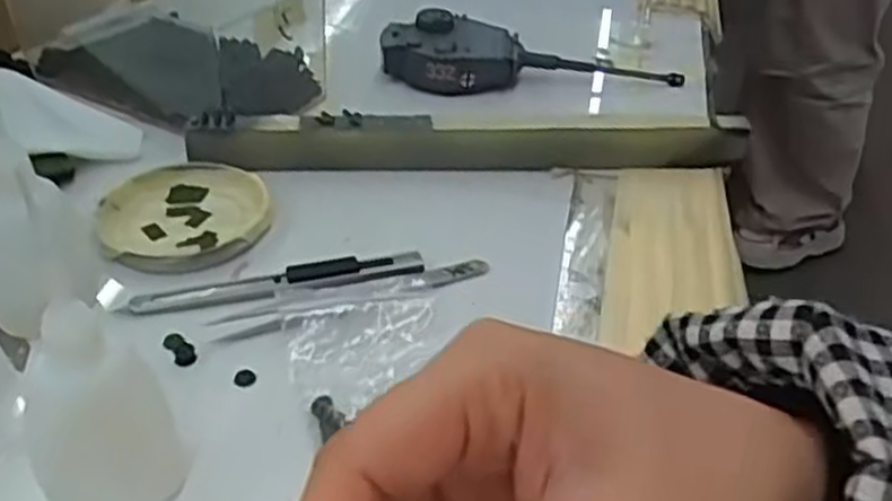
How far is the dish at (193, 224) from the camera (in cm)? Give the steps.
Edges: (95, 229), (271, 202)
True size across the line of sight: about 8.6 cm
Size in the image = sqrt((271 - 95)^2 + (229 - 202)^2) = 178 px
Focal length: about 890 px
Depth = focal length * true size / size in the image = 890 * 8.6 / 178 = 43.0 cm
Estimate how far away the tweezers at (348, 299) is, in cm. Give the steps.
Edges: (213, 327), (488, 264)
True size across the line of sight: about 12.2 cm
Size in the image = sqrt((488 - 213)^2 + (327 - 264)^2) = 282 px
Depth = focal length * true size / size in the image = 890 * 12.2 / 282 = 38.5 cm
